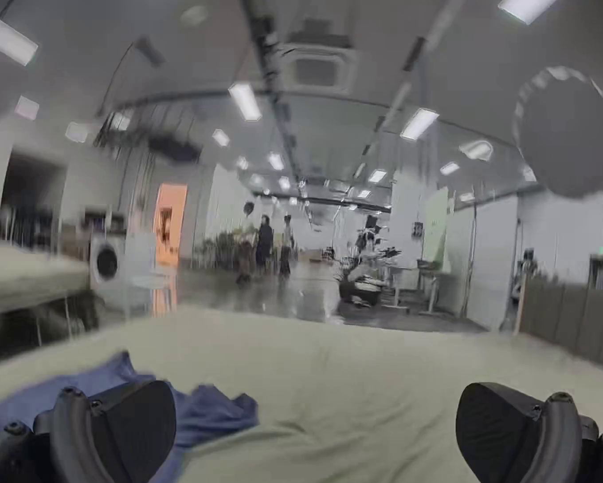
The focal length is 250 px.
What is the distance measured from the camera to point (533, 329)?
0.99 m

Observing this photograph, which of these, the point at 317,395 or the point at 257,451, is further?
the point at 317,395

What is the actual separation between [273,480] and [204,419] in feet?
0.57

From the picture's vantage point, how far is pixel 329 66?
292.9 centimetres

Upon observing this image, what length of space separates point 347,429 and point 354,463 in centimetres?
9.9

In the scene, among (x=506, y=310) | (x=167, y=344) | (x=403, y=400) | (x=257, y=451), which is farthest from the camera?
(x=506, y=310)

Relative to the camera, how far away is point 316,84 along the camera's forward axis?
11.087ft

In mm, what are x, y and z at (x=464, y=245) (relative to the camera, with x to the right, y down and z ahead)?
(2760, 19, 3685)

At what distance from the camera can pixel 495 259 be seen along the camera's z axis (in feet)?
9.01

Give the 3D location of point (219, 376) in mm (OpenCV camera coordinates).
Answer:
(-230, 359, 597)

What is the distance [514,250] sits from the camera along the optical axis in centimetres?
233.2

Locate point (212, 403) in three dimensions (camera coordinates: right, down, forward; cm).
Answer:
(-17.7, 30.5, 39.8)

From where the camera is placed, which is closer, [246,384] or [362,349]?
[246,384]

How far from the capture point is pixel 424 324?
294.6 cm

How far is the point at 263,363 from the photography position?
70.7cm

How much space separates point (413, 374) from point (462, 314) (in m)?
3.66

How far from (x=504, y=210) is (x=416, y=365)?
307.3 cm

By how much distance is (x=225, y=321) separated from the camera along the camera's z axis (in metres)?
1.14

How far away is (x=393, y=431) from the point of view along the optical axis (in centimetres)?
37.8

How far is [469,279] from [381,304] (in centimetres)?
158.2

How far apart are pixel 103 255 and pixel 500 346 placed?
3.48 m

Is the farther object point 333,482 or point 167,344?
point 167,344

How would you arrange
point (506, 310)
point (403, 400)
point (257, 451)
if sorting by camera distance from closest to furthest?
point (257, 451), point (403, 400), point (506, 310)
